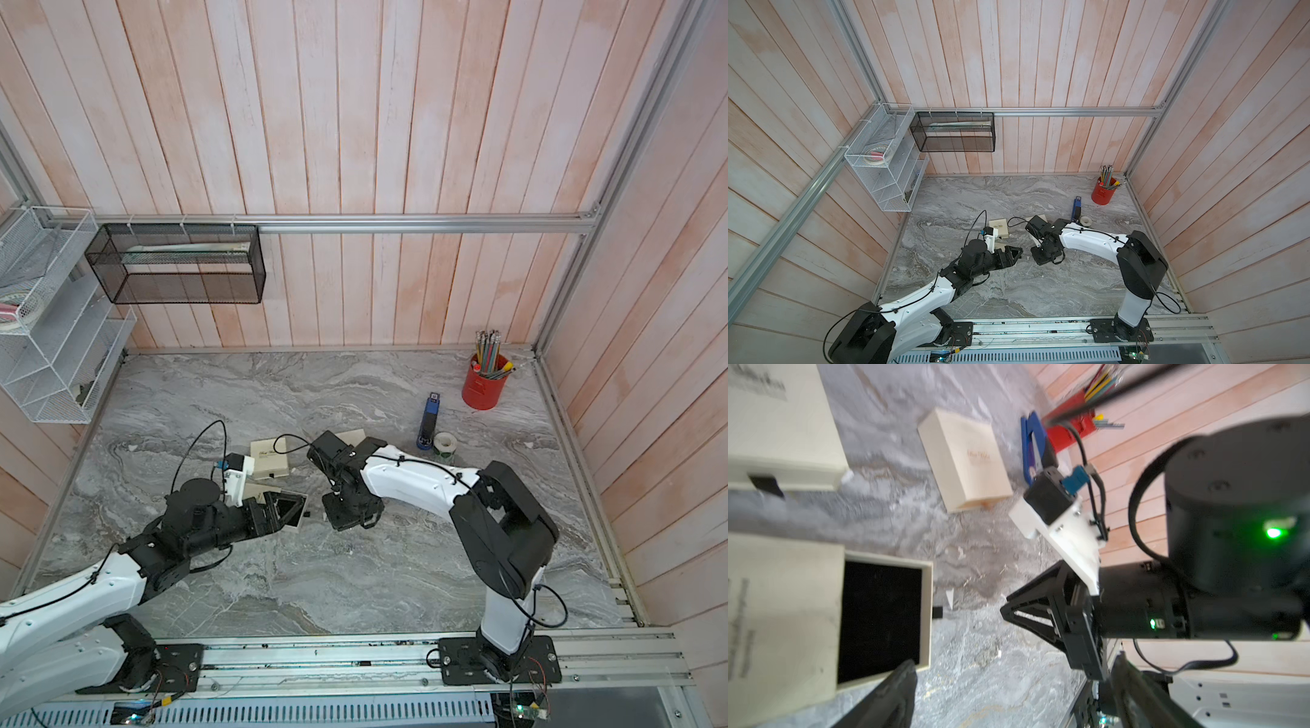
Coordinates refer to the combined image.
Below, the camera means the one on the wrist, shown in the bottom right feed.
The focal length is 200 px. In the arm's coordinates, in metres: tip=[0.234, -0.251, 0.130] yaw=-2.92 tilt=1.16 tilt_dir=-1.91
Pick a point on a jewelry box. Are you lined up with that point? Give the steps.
Jewelry box: at (785, 616)
Going straight down, the gripper lands at: (921, 659)
Gap right in the picture ≈ -0.075 m
Gap up in the picture ≈ 0.020 m
Picture right, in the arm's axes = (cos(yaw), sin(yaw)) = (cos(-2.92), sin(-2.92)) = (-0.976, -0.220)
Picture up, in the arm's axes = (-sin(yaw), cos(yaw)) = (0.220, -0.976)
Move = gap right × picture right + gap up × picture up = -0.075 × (-0.976, -0.220) + 0.020 × (0.220, -0.976) = (0.078, -0.003) m
New position = tip + move = (0.234, -0.251) + (0.078, -0.003) = (0.312, -0.254) m
Length of the move = √(0.078² + (-0.003)²) = 0.078 m
Lined up (within 0.02 m)? 0.078 ≥ 0.02, so no
